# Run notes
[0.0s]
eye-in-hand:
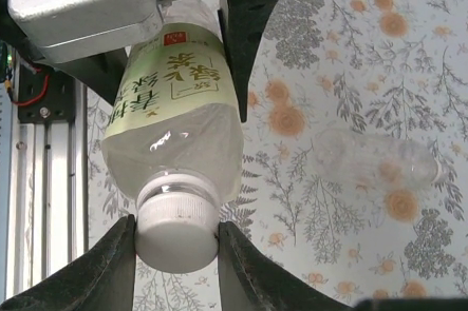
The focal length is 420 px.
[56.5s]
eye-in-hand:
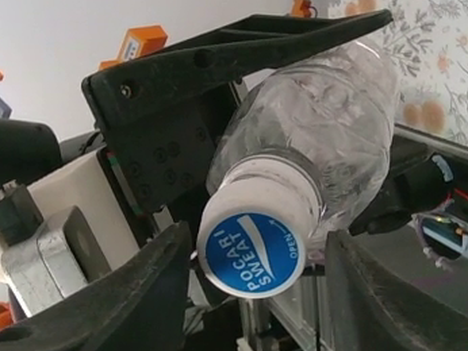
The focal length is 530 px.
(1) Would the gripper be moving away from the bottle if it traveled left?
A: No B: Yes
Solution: B
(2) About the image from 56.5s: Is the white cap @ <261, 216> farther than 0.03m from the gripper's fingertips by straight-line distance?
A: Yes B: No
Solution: B
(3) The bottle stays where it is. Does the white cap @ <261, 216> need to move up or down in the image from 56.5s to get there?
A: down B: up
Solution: B
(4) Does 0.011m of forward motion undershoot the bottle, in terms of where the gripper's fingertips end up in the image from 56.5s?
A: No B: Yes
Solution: B
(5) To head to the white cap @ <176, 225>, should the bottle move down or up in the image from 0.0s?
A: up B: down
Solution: B
